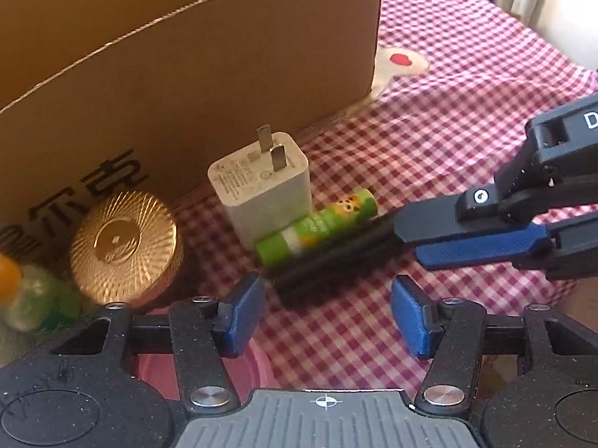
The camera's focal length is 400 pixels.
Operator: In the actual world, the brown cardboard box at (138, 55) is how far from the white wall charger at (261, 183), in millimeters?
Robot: Straight line: 73 mm.
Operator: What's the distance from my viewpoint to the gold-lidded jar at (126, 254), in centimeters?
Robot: Its depth is about 15 cm.
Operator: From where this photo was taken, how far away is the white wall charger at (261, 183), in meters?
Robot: Roughly 0.16 m.
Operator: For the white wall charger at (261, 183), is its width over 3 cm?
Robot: yep
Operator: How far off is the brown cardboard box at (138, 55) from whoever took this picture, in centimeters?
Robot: Depth: 13 cm.
